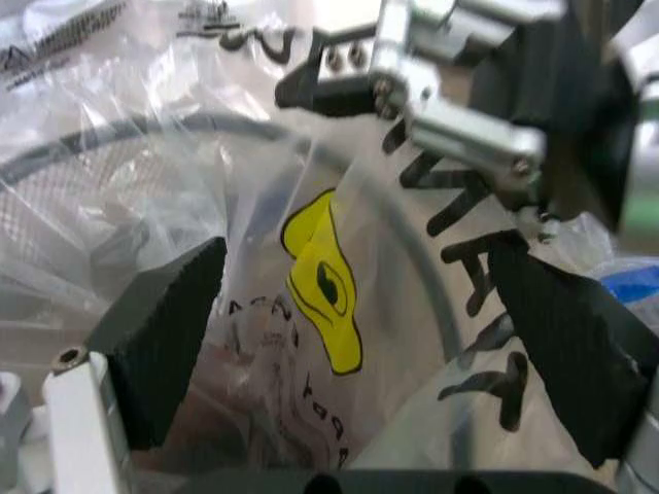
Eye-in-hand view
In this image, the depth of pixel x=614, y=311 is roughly 3.2 inches.
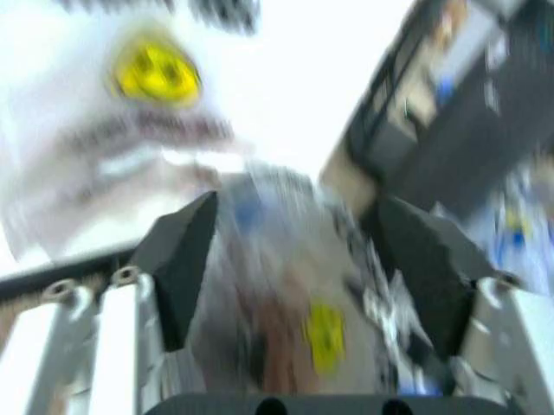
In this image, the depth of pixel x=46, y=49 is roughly 9.5 inches.
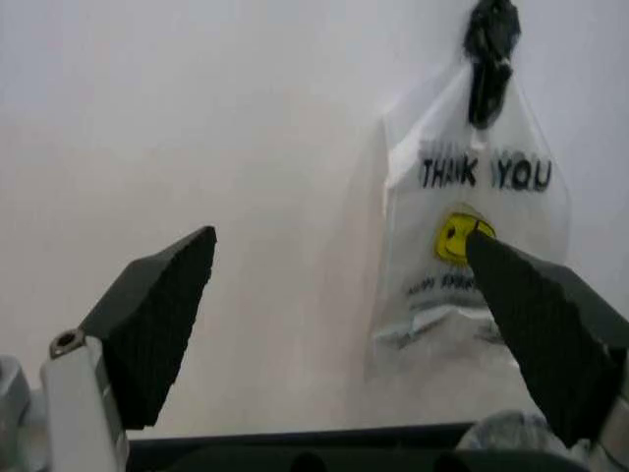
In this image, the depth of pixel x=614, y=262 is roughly 23.9 inches.
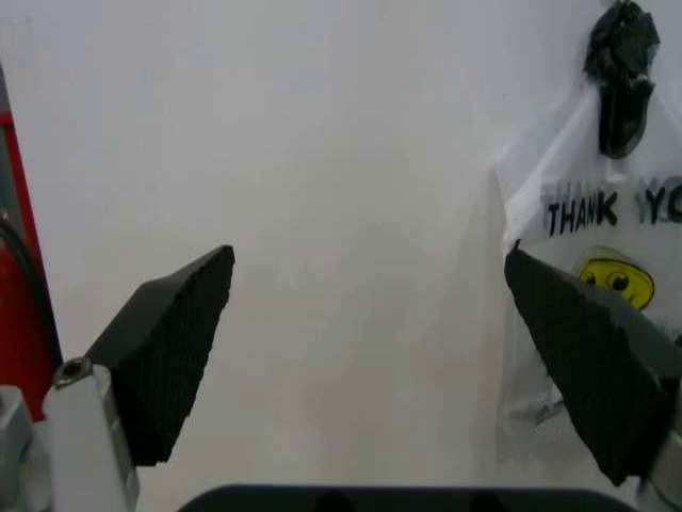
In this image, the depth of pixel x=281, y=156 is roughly 18.4 inches.
